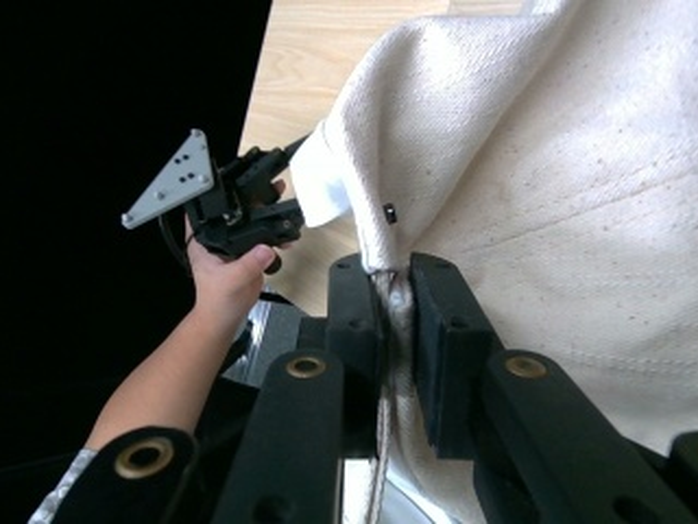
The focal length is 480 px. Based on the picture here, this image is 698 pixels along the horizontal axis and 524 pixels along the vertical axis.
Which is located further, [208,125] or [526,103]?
[208,125]

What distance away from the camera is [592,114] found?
164 mm

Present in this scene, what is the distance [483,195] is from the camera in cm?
17.2

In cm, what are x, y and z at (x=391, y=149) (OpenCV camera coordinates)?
(1.2, -3.2, 13.5)

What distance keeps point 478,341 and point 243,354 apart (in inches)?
65.96

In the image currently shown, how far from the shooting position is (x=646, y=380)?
162mm

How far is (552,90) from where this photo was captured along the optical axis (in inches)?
6.36

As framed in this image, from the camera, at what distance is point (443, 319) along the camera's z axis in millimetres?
79

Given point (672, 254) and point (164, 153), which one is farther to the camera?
point (164, 153)

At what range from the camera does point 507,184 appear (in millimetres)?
171

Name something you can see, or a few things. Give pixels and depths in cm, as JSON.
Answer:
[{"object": "fabric", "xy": [389, 287], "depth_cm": 10.0}]

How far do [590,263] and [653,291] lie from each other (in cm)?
2.2

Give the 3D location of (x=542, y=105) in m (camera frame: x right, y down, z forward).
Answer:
(0.067, -0.054, 0.163)

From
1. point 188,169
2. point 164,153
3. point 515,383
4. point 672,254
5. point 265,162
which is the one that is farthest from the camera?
point 164,153

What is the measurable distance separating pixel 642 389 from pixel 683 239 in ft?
0.174

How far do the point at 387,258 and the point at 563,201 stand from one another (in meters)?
0.102

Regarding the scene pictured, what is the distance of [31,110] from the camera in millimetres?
969

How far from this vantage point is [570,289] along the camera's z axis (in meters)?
0.170
